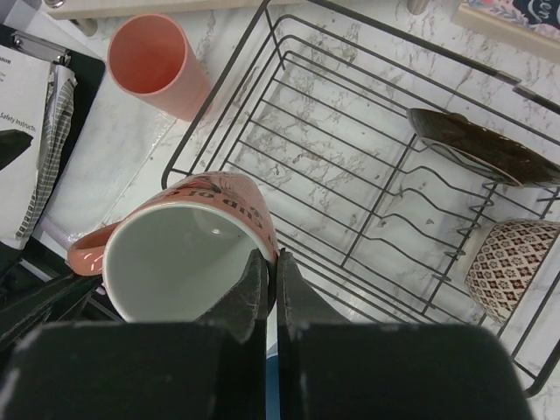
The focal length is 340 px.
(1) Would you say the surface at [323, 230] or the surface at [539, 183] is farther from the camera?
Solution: surface at [323, 230]
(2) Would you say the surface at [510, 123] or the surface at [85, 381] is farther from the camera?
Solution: surface at [510, 123]
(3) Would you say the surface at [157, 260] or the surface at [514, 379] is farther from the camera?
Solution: surface at [157, 260]
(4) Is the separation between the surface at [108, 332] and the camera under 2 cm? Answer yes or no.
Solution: no
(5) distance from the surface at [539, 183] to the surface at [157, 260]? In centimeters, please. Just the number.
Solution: 33.3
